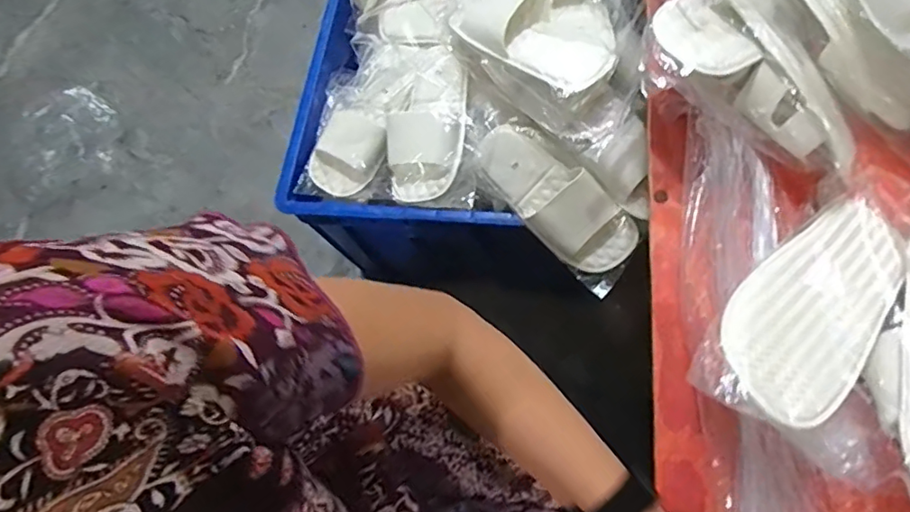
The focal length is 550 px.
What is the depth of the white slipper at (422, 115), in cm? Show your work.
Edges: (431, 46), (423, 202)
Physical size across the line of sight ≈ 22.1 cm
Apparent size = √((431 − 423)² + (202 − 46)²) = 156 px
Depth = focal length × physical size / apparent size = 550 × 22.1 / 156 = 77.9 cm
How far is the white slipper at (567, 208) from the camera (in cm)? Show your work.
Edges: (491, 130), (623, 262)
Physical size across the line of sight ≈ 24.3 cm
Apparent size = √((623 − 491)² + (262 − 130)²) = 187 px
Depth = focal length × physical size / apparent size = 550 × 24.3 / 187 = 71.5 cm
